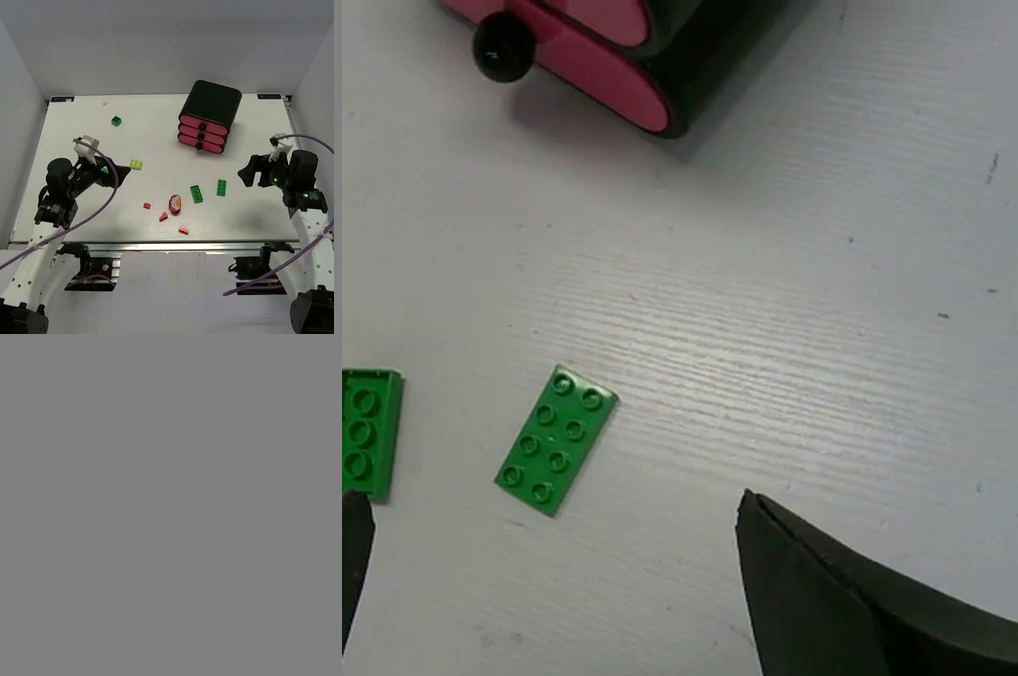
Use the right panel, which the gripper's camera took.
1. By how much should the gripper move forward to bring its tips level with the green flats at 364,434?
I'd say 5.3 in.
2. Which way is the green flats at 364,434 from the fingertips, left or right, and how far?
About 4.1 in left, I think.
